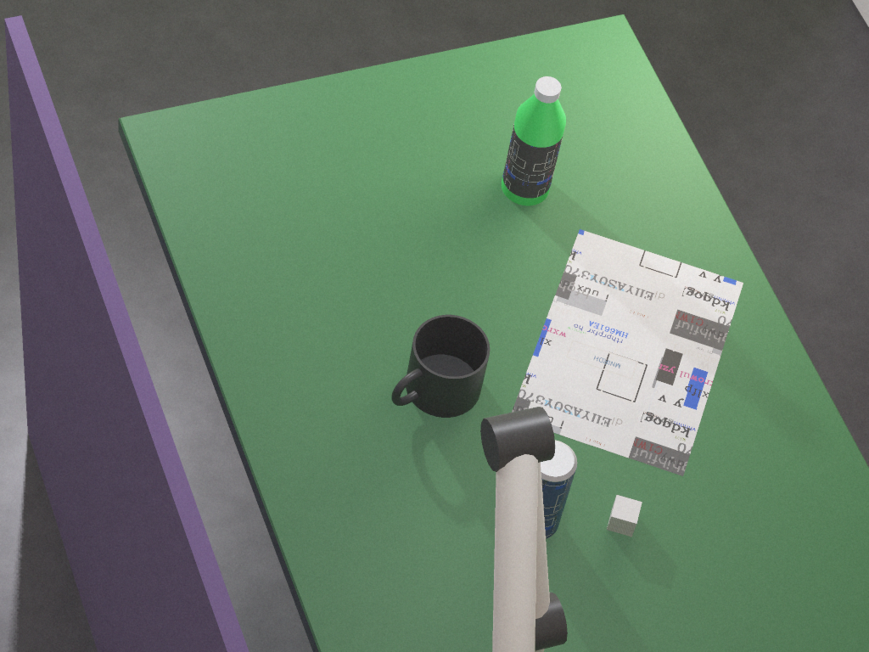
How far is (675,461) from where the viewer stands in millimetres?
2667

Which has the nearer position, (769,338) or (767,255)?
(769,338)

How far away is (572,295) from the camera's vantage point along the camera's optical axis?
278.7 cm

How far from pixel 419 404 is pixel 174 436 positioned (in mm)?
836

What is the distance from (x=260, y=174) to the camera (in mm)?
2841

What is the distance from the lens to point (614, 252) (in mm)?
2832

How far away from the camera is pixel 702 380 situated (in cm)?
273.7

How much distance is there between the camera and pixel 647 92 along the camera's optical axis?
299.0cm

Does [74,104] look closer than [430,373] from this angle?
No

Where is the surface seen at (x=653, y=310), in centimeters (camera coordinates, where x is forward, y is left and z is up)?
(278.8, -26.3, 1.9)

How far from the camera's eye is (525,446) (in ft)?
7.251

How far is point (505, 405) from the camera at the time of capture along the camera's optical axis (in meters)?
2.685

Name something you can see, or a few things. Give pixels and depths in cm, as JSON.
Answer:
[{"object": "bottle", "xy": [535, 145], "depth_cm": 276.6}, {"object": "mug", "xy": [445, 367], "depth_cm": 270.2}]

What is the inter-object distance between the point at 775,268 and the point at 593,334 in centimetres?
103.1

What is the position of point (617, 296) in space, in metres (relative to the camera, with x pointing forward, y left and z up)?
(2.794, -0.220, 0.035)

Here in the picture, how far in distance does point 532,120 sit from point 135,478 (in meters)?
0.639

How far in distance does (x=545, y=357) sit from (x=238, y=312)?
1.193ft

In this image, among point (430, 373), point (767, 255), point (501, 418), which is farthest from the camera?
point (767, 255)
